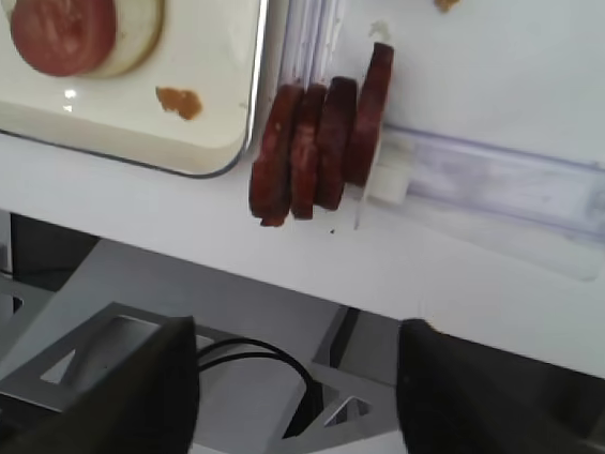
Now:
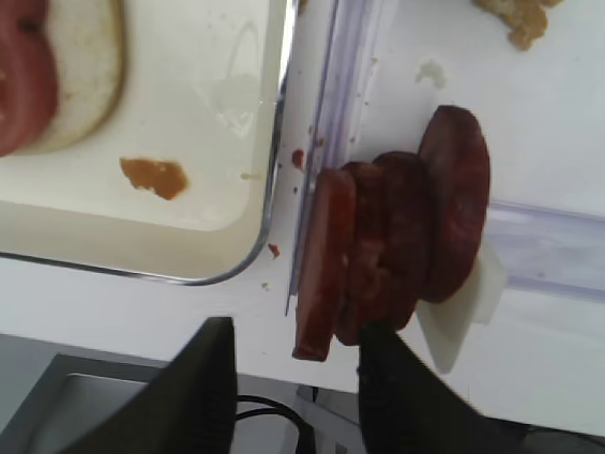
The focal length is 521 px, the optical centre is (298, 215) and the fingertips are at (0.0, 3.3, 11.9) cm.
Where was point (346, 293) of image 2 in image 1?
[287, 163]
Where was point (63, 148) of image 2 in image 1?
[117, 75]
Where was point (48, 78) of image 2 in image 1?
[111, 22]
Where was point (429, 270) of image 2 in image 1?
[346, 149]
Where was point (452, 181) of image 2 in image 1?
[364, 86]
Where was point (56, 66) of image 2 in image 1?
[116, 14]
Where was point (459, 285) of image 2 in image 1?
[369, 167]
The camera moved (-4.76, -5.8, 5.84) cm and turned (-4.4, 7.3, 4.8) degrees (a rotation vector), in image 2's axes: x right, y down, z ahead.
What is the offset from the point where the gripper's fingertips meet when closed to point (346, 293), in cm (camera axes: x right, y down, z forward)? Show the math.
In image 1: (287, 163)
Lens distortion: small
With the camera's turn undone = (287, 163) rotated by (4.4, -7.3, -4.8) degrees = (213, 125)
Parallax in y = 125 - 293 = -168 px
Pixels from centre = 125 - 215 = -90 px
Depth = (focal length * move down - pixels from centre * move ahead) / parallax = (521 * (-5.8) - (-90) * 5.84) / (-168) = (-3021.8 - (-525.6)) / (-168) = -2496.2 / (-168) = 14.9 cm
Right of the camera = (x - centre x) * depth / focal length = (346 - 298) * 14.9 / 521 = 1.4 cm
Down from the camera = (y - centre y) * depth / focal length = (293 - 215) * 14.9 / 521 = 2.2 cm
Offset = (right, down, depth) - fingertips = (1.4, 2.2, 14.9) - (0.0, 3.3, 11.9) = (1.4, -1.1, 3.0) cm
Is that point where the fingertips would close? no
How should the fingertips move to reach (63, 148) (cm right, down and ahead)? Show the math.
In image 1: (117, 75)
Lens distortion: small
With the camera's turn undone = (117, 75) rotated by (4.4, -7.3, -4.8) degrees = (19, 42)
Parallax in y = 42 - 148 = -106 px
Pixels from centre = 42 - 215 = -173 px
Depth = (focal length * move down - pixels from centre * move ahead) / parallax = (521 * (-5.8) - (-173) * 5.84) / (-106) = (-3021.8 - (-1010.32)) / (-106) = -2011.48 / (-106) = 19.0 cm
Right of the camera = (x - centre x) * depth / focal length = (63 - 298) * 19.0 / 521 = -8.6 cm
Down from the camera = (y - centre y) * depth / focal length = (148 - 215) * 19.0 / 521 = -2.4 cm
Offset = (right, down, depth) - fingertips = (-8.6, -2.4, 19.0) - (0.0, 3.3, 11.9) = (-8.6, -5.7, 7.1) cm
Is that point where the fingertips would close? no
